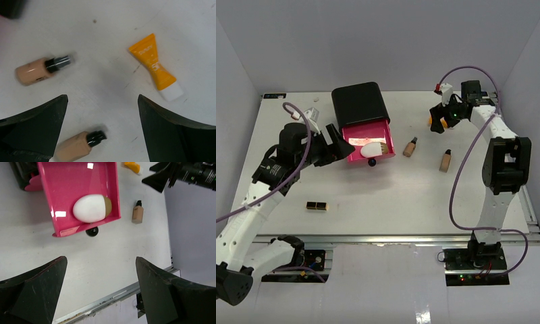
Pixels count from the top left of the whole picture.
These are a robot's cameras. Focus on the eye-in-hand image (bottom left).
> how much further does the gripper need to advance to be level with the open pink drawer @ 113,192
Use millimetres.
220
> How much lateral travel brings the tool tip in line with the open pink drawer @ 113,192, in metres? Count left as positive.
-0.023
